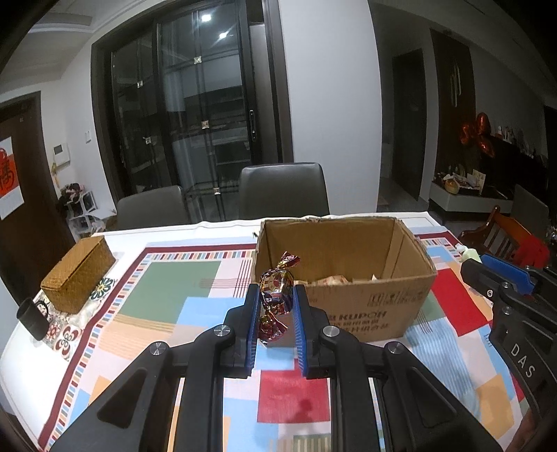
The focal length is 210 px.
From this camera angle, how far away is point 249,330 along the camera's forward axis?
0.082 meters

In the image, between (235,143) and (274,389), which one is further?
(235,143)

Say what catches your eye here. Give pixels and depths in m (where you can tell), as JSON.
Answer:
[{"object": "woven basket box", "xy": [78, 275]}, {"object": "bright patchwork tablecloth", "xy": [167, 296], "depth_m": 0.415}, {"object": "black mug", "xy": [31, 318]}, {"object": "dark red-and-gold foil candy", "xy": [276, 296], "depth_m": 0.110}, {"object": "open cardboard box", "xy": [347, 278]}]

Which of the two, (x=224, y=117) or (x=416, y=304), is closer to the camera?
(x=416, y=304)

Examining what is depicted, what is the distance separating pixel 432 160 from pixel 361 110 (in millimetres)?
1554

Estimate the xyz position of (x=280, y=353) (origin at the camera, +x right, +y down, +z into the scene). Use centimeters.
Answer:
(0.7, 17.9, 29.4)

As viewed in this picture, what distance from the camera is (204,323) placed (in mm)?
352

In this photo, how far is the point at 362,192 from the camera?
1.360 m

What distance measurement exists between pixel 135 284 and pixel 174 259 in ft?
0.432

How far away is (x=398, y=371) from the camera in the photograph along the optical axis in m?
0.053

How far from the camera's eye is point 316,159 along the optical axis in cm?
126.7

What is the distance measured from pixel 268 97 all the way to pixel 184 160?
2.489 ft

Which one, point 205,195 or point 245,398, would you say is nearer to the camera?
point 245,398

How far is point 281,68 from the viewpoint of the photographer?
971 millimetres

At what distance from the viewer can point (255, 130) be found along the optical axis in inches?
49.78

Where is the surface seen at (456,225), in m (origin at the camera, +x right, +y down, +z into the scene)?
(2.042, -0.121, 1.775)

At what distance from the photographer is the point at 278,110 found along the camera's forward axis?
1134 millimetres

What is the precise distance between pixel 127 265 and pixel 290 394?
0.557 meters
